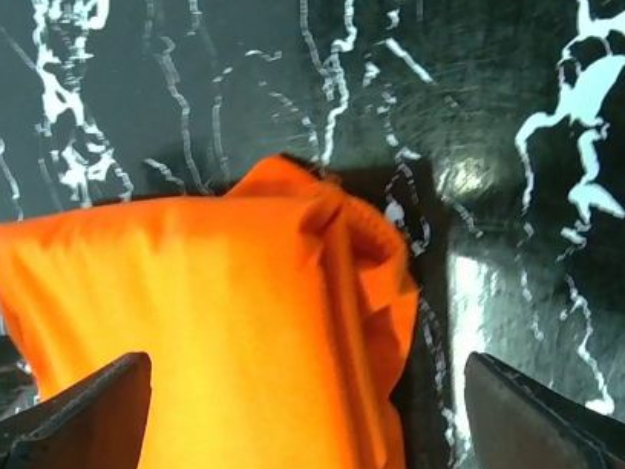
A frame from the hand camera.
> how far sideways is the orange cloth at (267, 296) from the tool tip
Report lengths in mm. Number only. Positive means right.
-11
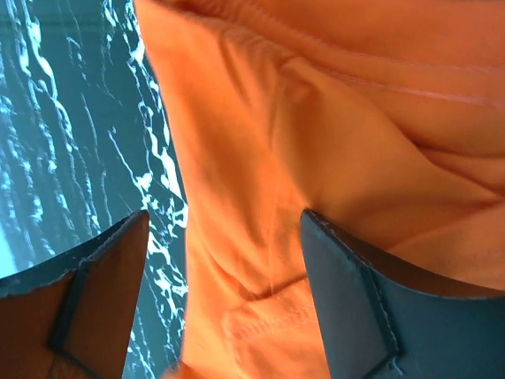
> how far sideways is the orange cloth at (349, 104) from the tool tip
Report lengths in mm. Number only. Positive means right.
41
